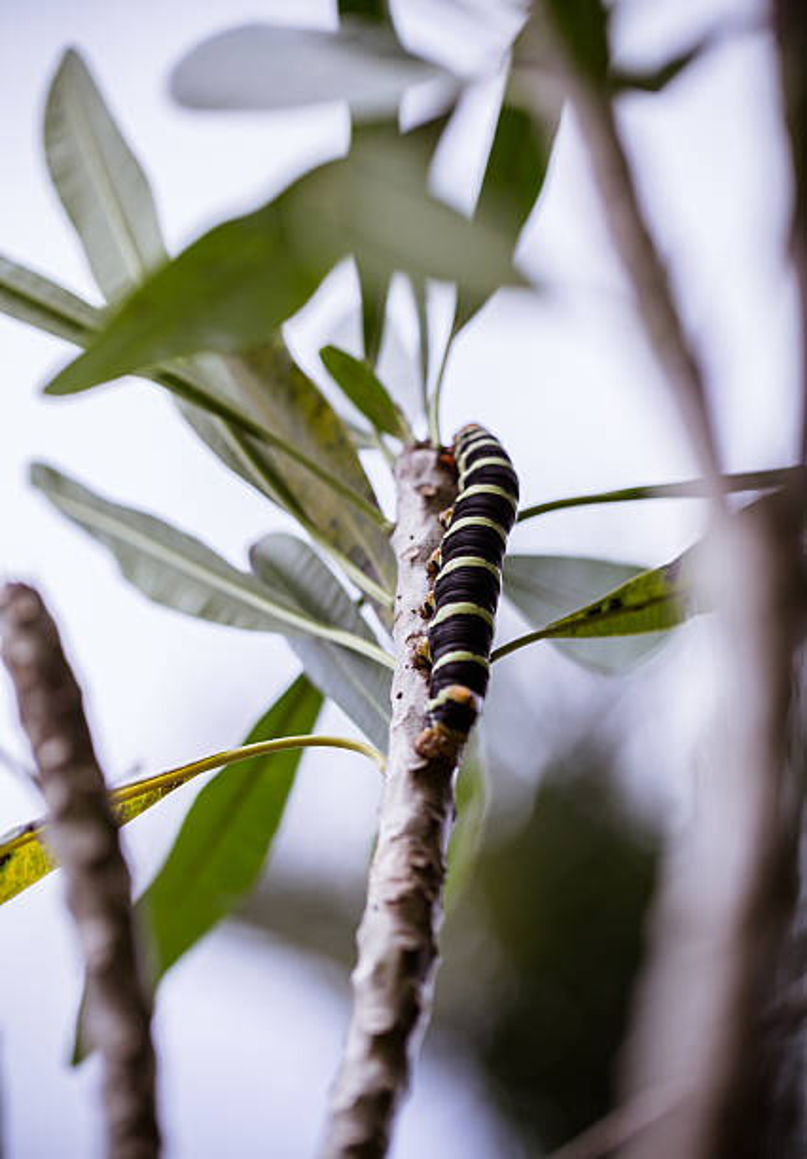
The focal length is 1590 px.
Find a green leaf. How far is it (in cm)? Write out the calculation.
Pixel: (294, 260)
Edges: (48, 389), (442, 203)
Apparent span = sqrt((442 - 48)^2 + (389 - 203)^2) = 436 px
Real span ≈ 12.5 cm
Depth = focal length * real span / apparent span = 1590 * 12.5 / 436 = 45.6 cm
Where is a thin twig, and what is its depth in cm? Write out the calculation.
Pixel: (396, 856)
Edges: (374, 1158), (430, 453)
Apparent span = sqrt((430 - 374)^2 + (1158 - 453)^2) = 707 px
Real span ≈ 19.4 cm
Depth = focal length * real span / apparent span = 1590 * 19.4 / 707 = 43.6 cm
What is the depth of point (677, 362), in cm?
26.2
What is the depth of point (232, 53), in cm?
49.2
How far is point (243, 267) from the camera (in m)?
0.458
